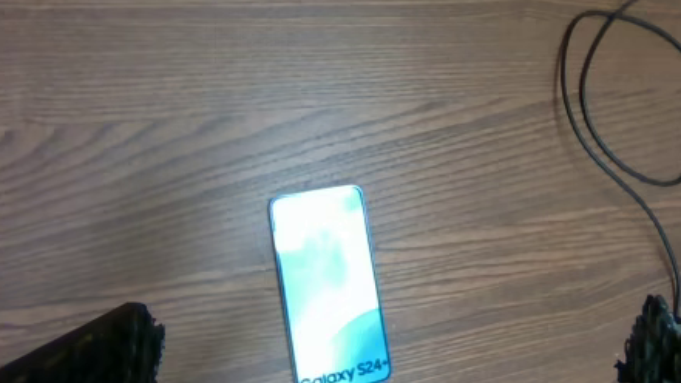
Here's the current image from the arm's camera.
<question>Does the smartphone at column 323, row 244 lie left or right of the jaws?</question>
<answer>Left.</answer>
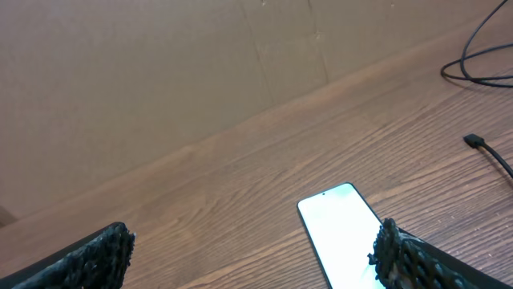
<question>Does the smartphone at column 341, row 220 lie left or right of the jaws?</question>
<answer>Right.</answer>
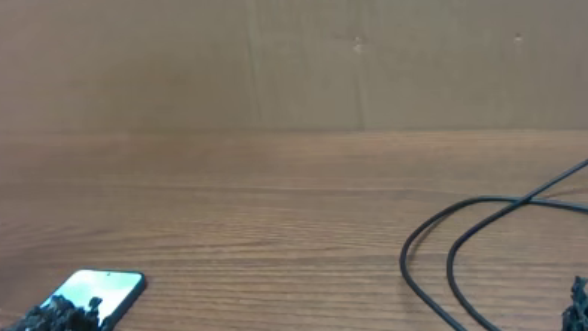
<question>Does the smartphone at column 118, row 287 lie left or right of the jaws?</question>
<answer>Left.</answer>
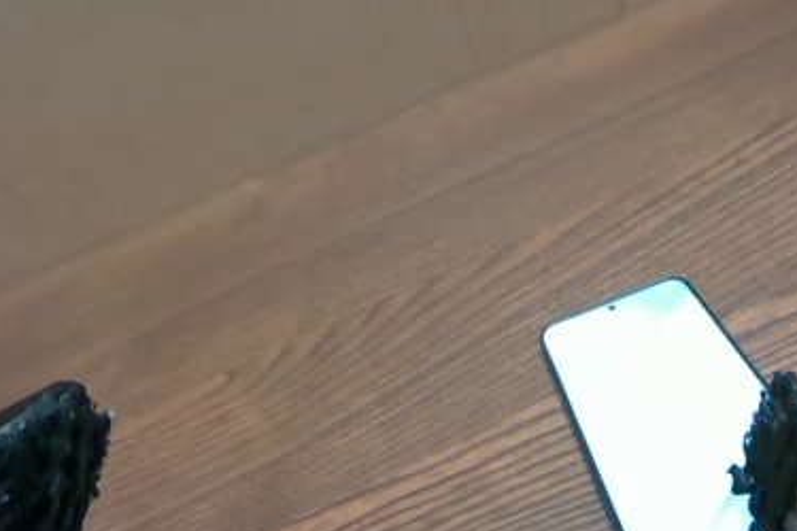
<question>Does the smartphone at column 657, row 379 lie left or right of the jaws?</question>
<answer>Right.</answer>
